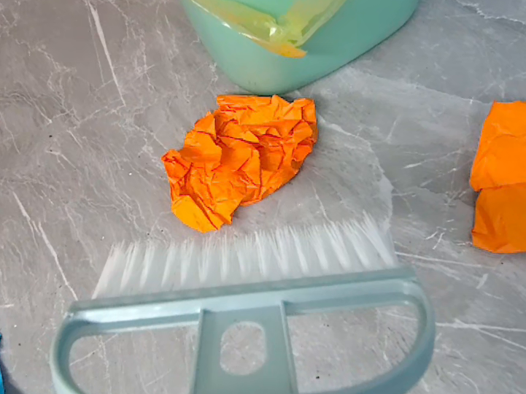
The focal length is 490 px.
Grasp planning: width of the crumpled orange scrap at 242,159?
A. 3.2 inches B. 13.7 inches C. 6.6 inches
A.
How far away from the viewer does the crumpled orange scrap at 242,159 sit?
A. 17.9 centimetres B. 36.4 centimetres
B.
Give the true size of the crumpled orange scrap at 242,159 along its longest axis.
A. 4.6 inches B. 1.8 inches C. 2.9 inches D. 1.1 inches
A.
